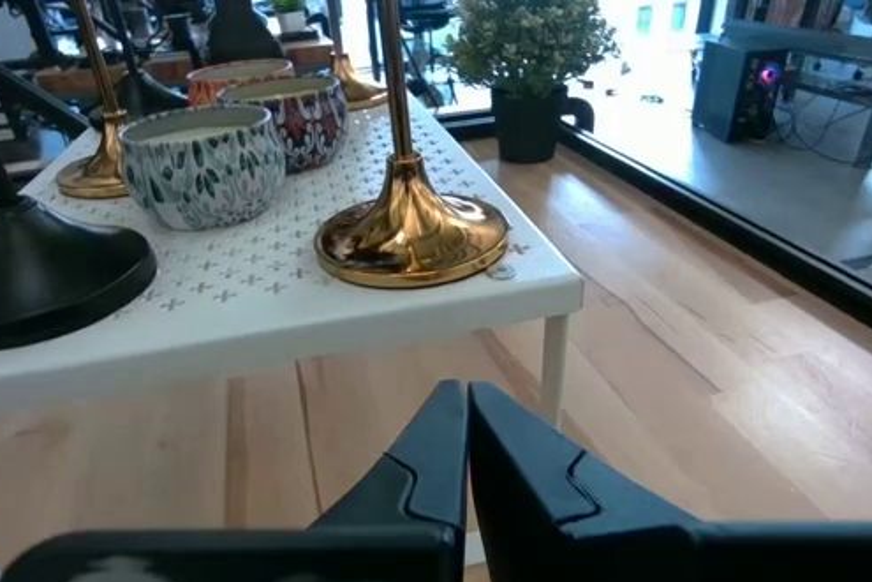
If a vertical line is drawn on the image halfway between the potted plant at pixel (527,43) and the round patterned candle jar at pixel (203,152), is the potted plant at pixel (527,43) to its left or right?
A) left B) right
=> B
A vertical partition drawn in the image halfway between the potted plant at pixel (527,43) and the round patterned candle jar at pixel (203,152) splits the picture in two. Which part holds the potted plant at pixel (527,43): right or left?
A) right B) left
=> A
If the true camera distance of the potted plant at pixel (527,43) were mistakenly recorded as the distance of the round patterned candle jar at pixel (203,152), would the recorded value for the round patterned candle jar at pixel (203,152) be too low or too high?
A) too low B) too high
=> B
If I poke the gold holder at pixel (90,179) on its right side, will it slide toward the centre of the photo?
A) no B) yes
=> A
